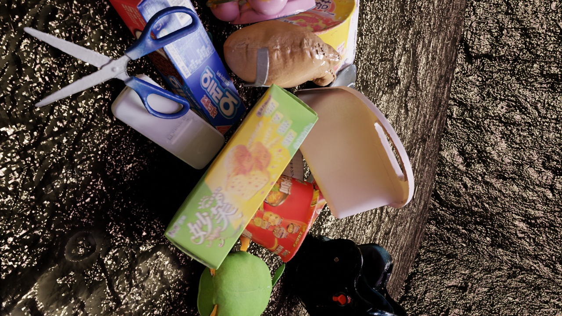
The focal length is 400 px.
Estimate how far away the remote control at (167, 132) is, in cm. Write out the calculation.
Edges: (120, 92), (216, 154)
Physical size parallel to the image plane ≈ 13.2 cm
Size in the image = √((216 − 120)² + (154 − 92)²) = 114 px
Distance = focal length × physical size / size in the image = 400 × 13.2 / 114 = 46.3 cm
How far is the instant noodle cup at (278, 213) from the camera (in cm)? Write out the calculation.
Edges: (314, 182), (270, 251)
Physical size parallel to the image plane ≈ 13.2 cm
Size in the image = √((314 − 270)² + (251 − 182)²) = 82 px
Distance = focal length × physical size / size in the image = 400 × 13.2 / 82 = 64.4 cm
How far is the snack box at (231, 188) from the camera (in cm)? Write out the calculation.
Edges: (294, 96), (187, 255)
Physical size parallel to the image plane ≈ 24.2 cm
Size in the image = √((294 − 187)² + (255 − 96)²) = 192 px
Distance = focal length × physical size / size in the image = 400 × 24.2 / 192 = 50.4 cm
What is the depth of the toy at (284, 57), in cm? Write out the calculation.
Edges: (223, 47), (341, 61)
Physical size parallel to the image plane ≈ 16.1 cm
Size in the image = √((341 − 223)² + (61 − 47)²) = 119 px
Distance = focal length × physical size / size in the image = 400 × 16.1 / 119 = 54.1 cm
